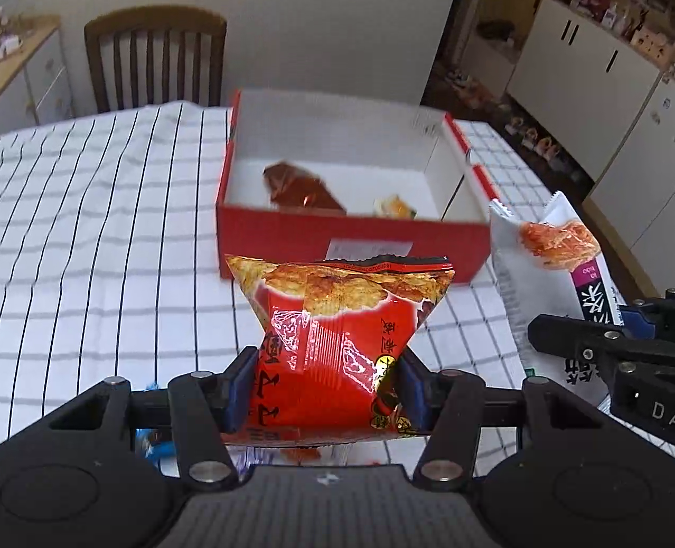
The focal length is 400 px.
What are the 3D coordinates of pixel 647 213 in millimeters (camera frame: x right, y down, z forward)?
(1593, -292, 1549)

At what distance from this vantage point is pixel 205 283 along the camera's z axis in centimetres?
38.0

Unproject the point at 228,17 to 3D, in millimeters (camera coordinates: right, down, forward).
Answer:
(-319, -764, 965)

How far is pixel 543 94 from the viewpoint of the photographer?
6.832 ft

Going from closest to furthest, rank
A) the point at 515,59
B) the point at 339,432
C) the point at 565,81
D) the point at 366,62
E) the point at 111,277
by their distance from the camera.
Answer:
1. the point at 339,432
2. the point at 111,277
3. the point at 366,62
4. the point at 565,81
5. the point at 515,59

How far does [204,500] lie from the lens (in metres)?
0.052

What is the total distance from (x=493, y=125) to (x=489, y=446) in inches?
98.68

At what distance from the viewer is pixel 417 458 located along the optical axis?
1.018 feet

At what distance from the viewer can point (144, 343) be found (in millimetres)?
326

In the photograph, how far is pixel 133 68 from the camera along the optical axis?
96.9cm

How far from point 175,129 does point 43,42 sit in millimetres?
674

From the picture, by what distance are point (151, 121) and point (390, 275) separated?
0.523 meters

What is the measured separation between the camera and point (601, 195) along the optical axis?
5.989 feet

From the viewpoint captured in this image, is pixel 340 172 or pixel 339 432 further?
pixel 340 172

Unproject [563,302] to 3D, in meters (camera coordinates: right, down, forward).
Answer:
(0.105, 0.014, 0.161)

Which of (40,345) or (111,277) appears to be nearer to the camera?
(40,345)

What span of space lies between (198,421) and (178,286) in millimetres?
323

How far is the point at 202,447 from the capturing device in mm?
66

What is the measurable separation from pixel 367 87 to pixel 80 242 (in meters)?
1.204

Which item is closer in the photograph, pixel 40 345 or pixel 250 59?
pixel 40 345

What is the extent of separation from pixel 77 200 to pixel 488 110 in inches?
105.17

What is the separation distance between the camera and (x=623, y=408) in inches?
4.01

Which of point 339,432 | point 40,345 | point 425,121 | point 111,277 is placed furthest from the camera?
point 425,121
